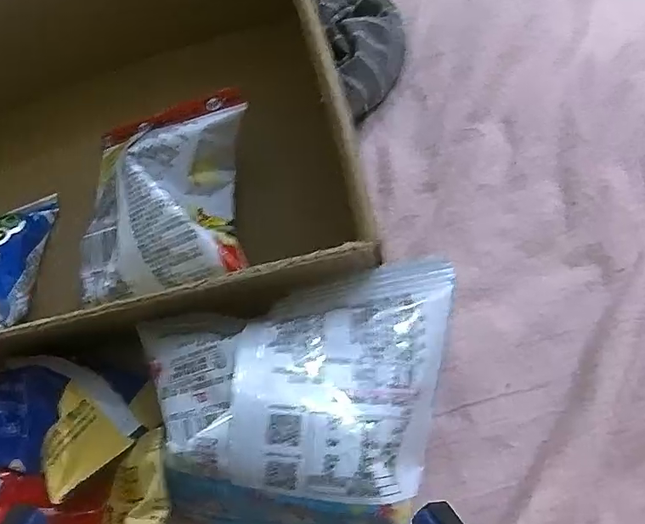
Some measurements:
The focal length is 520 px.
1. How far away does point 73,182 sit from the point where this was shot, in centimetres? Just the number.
28.1
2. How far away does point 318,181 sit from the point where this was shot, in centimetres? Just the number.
25.9
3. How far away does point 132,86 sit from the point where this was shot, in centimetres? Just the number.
29.2
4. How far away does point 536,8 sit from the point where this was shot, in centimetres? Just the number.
31.9
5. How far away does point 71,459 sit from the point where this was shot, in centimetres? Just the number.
17.4
